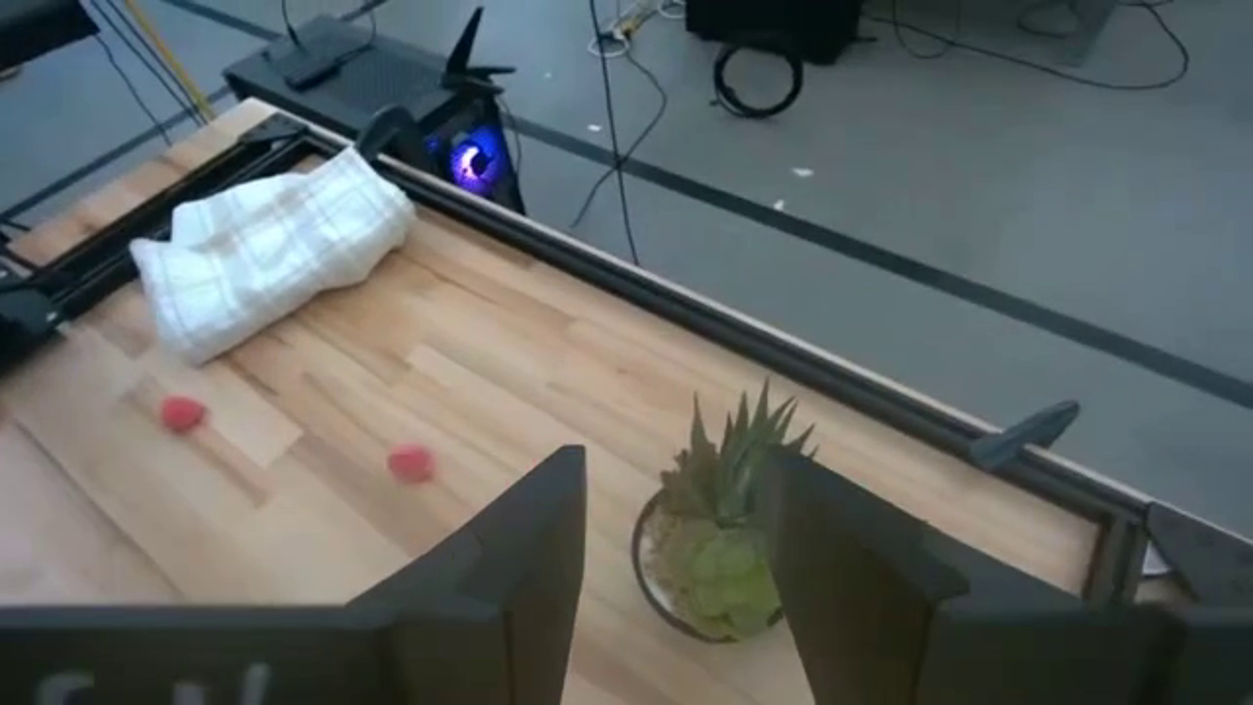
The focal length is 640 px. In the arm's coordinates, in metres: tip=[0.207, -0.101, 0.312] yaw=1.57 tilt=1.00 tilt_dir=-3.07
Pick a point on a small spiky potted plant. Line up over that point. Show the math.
Small spiky potted plant: at (697, 551)
Spot straight below the gripper: below the image
Gap right in the image ≈ 0.002 m
Gap up in the image ≈ 0.074 m
Image right, in the arm's axes = (cos(yaw), sin(yaw)) = (cos(1.57), sin(1.57)) = (0.001, 1.000)
Image up, in the arm's axes = (-sin(yaw), cos(yaw)) = (-1.000, 0.001)
Move = gap right × image right + gap up × image up = 0.002 × (0.001, 1.000) + 0.074 × (-1.000, 0.001) = (-0.074, 0.002) m
Goal = tip + move = (0.207, -0.101) + (-0.074, 0.002) = (0.133, -0.099) m
Distance to move = √((-0.074)² + 0.002²) = 0.074 m
Lined up before moving (within 0.02 m)? 0.074 ≥ 0.02, so no
